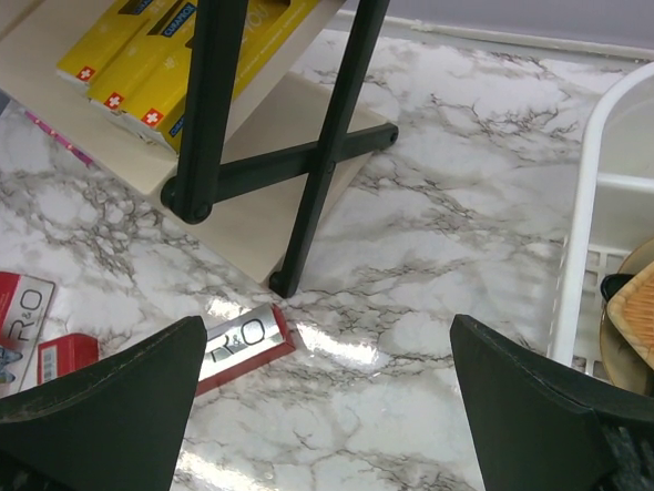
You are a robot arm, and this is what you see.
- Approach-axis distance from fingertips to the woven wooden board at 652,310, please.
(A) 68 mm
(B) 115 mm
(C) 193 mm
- B
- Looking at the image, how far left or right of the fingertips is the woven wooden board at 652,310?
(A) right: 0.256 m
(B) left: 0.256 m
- A
